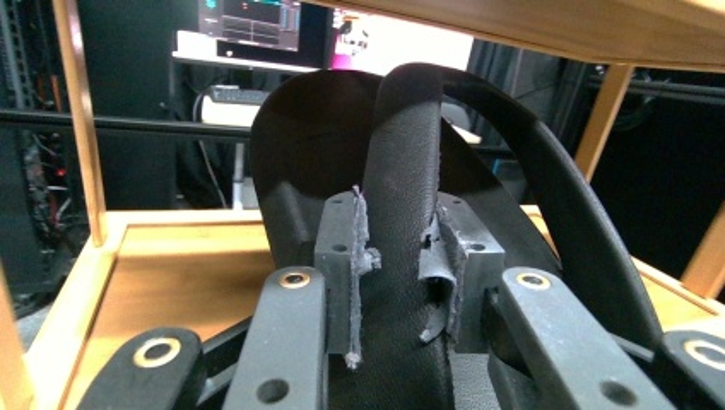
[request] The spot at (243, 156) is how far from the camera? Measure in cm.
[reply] 154.5 cm.
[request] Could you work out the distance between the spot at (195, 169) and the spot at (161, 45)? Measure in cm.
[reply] 74.1 cm.
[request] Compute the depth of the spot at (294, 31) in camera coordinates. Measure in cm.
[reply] 145.5 cm.
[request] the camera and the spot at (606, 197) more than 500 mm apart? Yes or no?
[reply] Yes.
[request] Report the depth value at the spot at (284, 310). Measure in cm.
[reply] 6.3 cm.
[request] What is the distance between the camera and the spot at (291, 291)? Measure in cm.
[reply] 6.8 cm.
